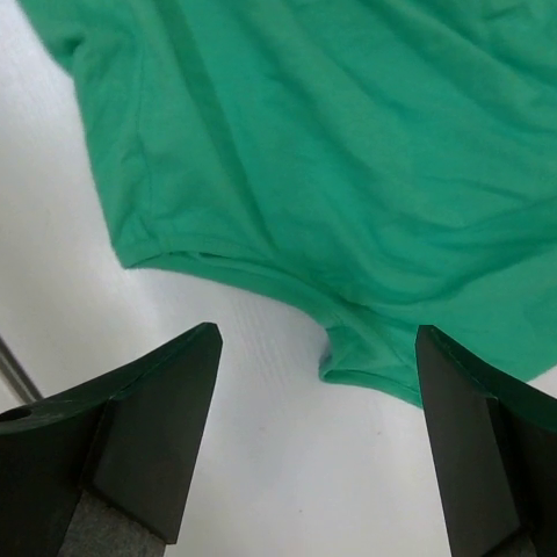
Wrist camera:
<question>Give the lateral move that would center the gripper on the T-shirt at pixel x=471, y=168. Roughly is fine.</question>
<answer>Right: 9 cm.</answer>
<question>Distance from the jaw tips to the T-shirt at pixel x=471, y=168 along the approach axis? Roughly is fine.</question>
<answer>About 14 cm.</answer>
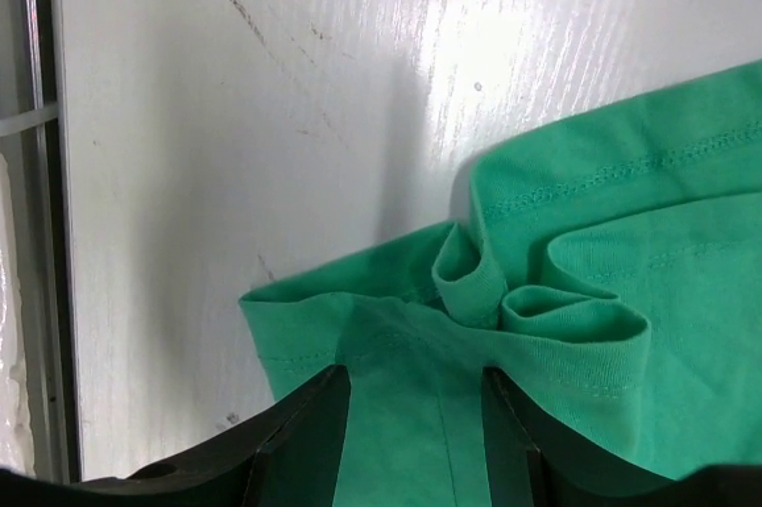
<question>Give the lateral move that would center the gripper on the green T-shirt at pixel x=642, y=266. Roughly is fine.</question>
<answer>Right: 7 cm.</answer>
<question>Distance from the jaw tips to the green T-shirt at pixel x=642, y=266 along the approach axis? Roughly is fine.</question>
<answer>About 3 cm.</answer>
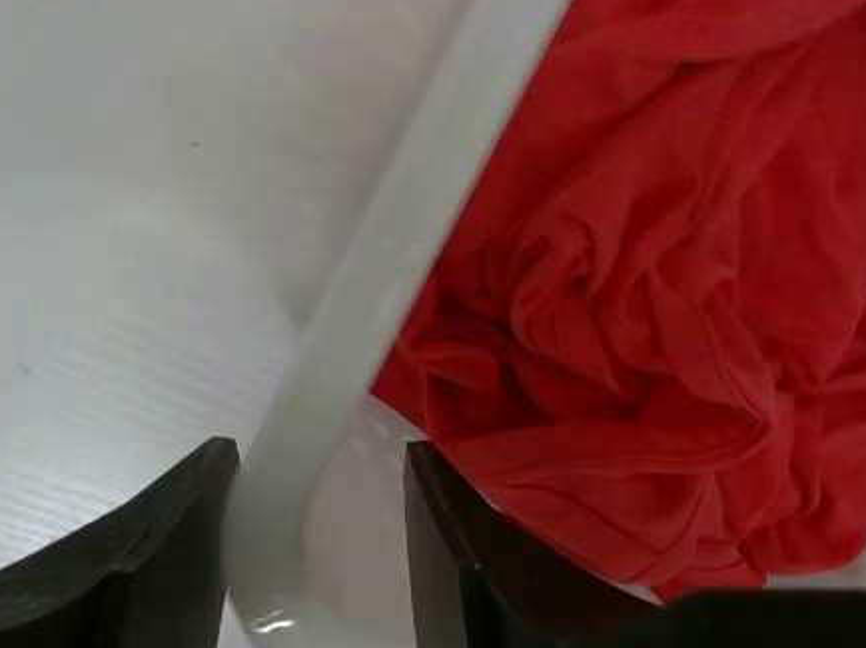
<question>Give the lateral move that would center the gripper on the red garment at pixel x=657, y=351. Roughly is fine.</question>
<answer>Right: 7 cm.</answer>
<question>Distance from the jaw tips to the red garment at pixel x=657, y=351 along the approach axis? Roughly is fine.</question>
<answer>About 3 cm.</answer>
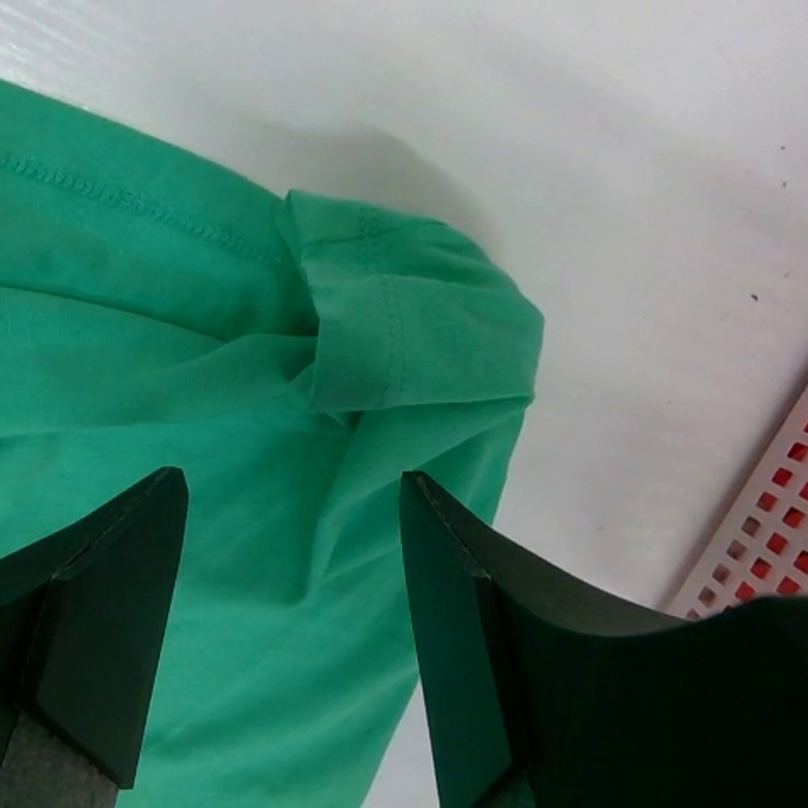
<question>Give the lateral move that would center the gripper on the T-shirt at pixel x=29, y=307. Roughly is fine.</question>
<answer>Left: 7 cm.</answer>
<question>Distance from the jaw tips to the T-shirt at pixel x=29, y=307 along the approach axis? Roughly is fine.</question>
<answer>About 4 cm.</answer>
